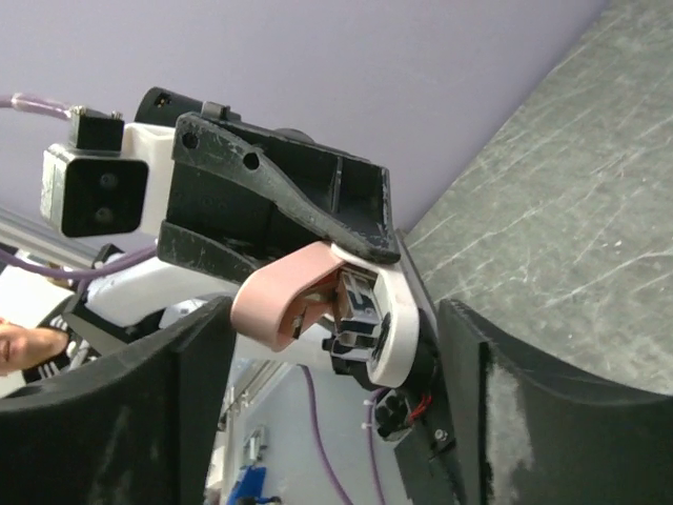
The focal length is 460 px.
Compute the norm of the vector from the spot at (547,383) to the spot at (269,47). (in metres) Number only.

0.633

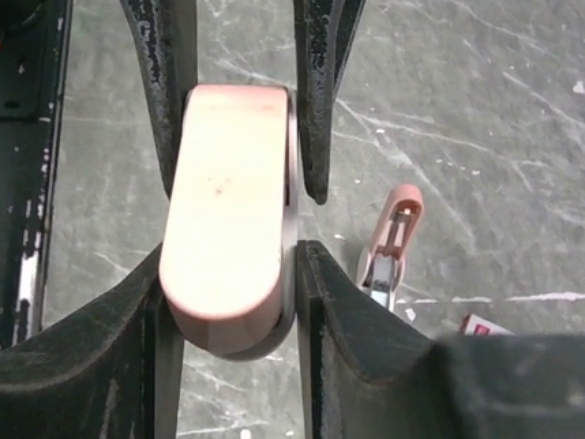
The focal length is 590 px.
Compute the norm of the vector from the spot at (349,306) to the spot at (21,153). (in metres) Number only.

0.392

